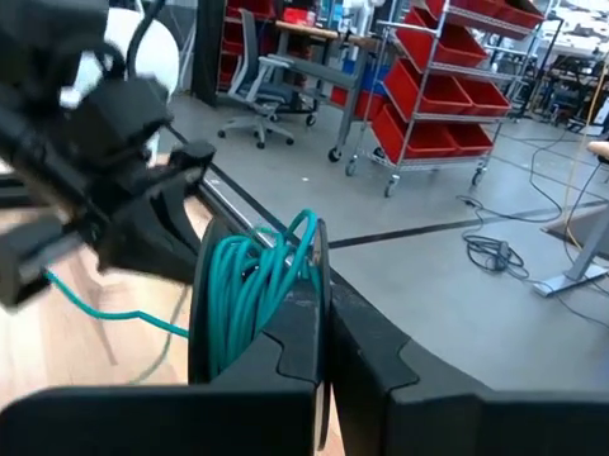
The camera is separated from pixel <603, 385> by 1.63 m.
From where the picture was taken, pixel <256, 136> is about 3.74 m away.
Relative to the camera, pixel <69, 143> sits at a depth of 0.25 m.
Pixel <473, 271> is at a depth of 2.26 m.
Measured from the camera, pixel <399, 272> is 2.10 m away.
Comparing pixel <315, 120> with pixel <325, 36>, the object at greater depth is pixel <315, 120>.
